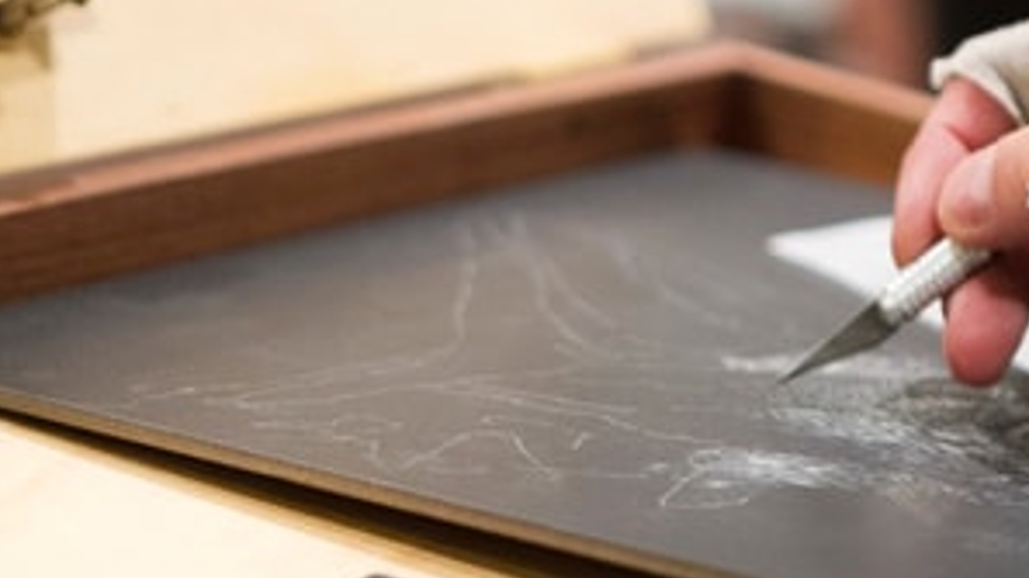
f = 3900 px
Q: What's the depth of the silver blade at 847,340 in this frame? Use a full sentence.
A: The silver blade at 847,340 is at a depth of 74.2cm.
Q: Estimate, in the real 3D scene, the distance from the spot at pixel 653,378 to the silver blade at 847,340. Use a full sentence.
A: From the spot at pixel 653,378 to the silver blade at 847,340 it is 4.2cm.
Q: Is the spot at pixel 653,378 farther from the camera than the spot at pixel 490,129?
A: nope
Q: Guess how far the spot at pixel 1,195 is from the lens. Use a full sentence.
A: Relative to the camera, the spot at pixel 1,195 sits at a depth of 77.0cm.
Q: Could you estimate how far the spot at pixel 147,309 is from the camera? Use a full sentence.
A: Along the camera's viewing axis, the spot at pixel 147,309 is 76.2cm out.
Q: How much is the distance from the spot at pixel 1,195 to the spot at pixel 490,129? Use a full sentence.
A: The 3D distance between the spot at pixel 1,195 and the spot at pixel 490,129 comes to 13.1cm.
